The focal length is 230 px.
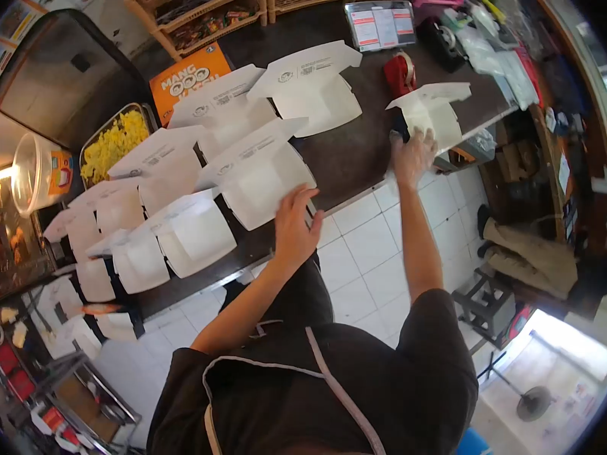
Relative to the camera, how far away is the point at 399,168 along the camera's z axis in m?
0.46

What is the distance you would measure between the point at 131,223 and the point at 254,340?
0.55m

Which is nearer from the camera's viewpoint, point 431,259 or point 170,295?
point 431,259

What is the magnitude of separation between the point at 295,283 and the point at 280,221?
30.0 centimetres

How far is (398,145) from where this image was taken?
48.3 centimetres

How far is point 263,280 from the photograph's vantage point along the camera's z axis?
38.7 centimetres

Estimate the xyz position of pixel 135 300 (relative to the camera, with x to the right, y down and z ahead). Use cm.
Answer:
(-47.1, 20.9, 50.8)

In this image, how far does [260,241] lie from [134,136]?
18.36 inches

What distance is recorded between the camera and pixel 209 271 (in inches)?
21.01

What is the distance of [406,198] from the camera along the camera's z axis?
1.445ft

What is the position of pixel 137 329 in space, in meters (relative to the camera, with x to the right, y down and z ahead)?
(-0.521, 0.327, 0.547)

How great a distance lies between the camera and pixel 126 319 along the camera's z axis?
643 millimetres

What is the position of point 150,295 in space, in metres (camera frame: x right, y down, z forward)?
(-0.415, 0.187, 0.515)

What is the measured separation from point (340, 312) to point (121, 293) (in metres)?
1.34

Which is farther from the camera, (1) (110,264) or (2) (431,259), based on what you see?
(1) (110,264)

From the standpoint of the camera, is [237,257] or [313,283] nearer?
[237,257]

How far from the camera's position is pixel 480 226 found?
4.897ft

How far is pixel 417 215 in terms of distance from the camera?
1.356 ft

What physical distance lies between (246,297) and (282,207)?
0.17 m

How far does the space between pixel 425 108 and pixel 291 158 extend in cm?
44.1

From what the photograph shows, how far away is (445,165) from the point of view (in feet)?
4.27
